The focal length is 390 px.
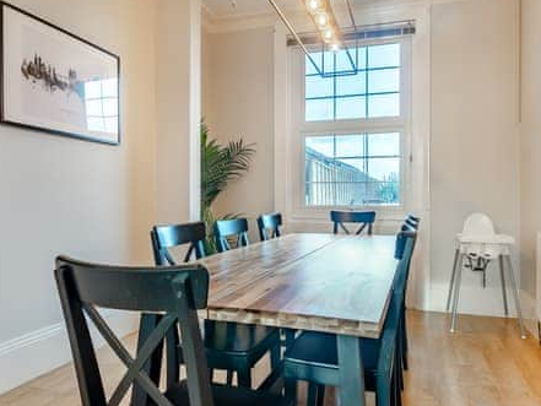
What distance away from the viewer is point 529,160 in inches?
114

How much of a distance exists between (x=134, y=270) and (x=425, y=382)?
1918 mm

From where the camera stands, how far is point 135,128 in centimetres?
307

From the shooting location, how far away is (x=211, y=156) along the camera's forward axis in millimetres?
3666

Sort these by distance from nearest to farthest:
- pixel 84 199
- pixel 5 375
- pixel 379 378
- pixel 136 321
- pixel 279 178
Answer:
1. pixel 379 378
2. pixel 5 375
3. pixel 84 199
4. pixel 136 321
5. pixel 279 178

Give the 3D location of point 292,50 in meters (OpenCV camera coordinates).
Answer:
(0.22, -1.49, 3.83)

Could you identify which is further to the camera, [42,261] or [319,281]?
[42,261]

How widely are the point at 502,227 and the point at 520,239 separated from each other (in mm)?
166

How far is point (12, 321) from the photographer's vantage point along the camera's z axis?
219 centimetres

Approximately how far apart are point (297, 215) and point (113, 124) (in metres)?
1.83

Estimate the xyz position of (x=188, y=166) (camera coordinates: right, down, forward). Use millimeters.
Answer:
(-638, -290, 3137)

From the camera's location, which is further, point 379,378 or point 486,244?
point 486,244

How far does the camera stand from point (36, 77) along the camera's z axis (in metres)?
2.26

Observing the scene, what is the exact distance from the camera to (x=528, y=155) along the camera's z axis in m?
2.92

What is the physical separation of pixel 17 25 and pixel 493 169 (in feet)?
11.2

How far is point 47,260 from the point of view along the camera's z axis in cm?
239

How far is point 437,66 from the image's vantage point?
3.31 m

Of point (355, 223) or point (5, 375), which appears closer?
point (5, 375)

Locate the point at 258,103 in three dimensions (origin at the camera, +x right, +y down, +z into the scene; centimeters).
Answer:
(-11, -100, 394)

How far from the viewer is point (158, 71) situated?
322 cm

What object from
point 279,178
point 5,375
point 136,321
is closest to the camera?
point 5,375

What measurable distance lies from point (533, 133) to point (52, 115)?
3249 millimetres

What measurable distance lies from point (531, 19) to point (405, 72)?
39.7 inches
